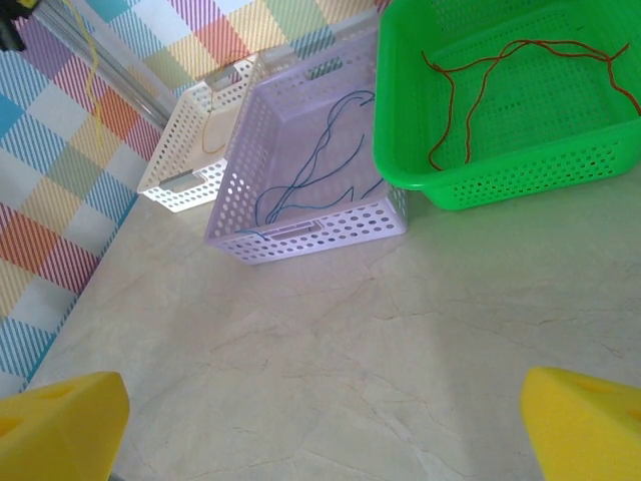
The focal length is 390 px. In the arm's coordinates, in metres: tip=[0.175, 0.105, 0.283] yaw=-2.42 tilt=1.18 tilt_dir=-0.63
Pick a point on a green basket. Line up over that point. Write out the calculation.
Green basket: at (553, 127)
Where the gripper would land: below the picture
Error right in the picture ≈ 0.147 m
Error up in the picture ≈ 0.323 m
Picture right, in the arm's axes = (cos(yaw), sin(yaw)) = (cos(-2.42), sin(-2.42)) = (-0.751, -0.661)
Picture up, in the arm's axes = (-sin(yaw), cos(yaw)) = (0.661, -0.751)
Move = error right × picture right + error up × picture up = 0.147 × (-0.751, -0.661) + 0.323 × (0.661, -0.751) = (0.103, -0.340) m
Goal = tip + move = (0.175, 0.105) + (0.103, -0.340) = (0.278, -0.235) m
Distance to move = √(0.103² + (-0.340)²) = 0.355 m
Lined up already (within 0.02 m)? 0.355 ≥ 0.02, so no
